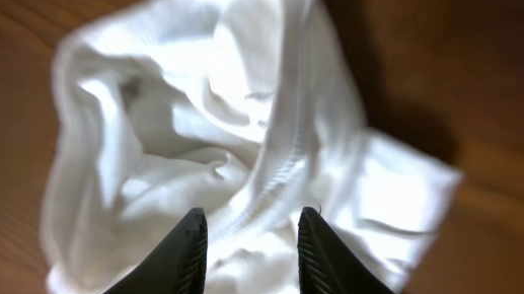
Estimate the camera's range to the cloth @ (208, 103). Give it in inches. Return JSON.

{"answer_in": 7.2}

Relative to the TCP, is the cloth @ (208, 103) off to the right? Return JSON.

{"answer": false}

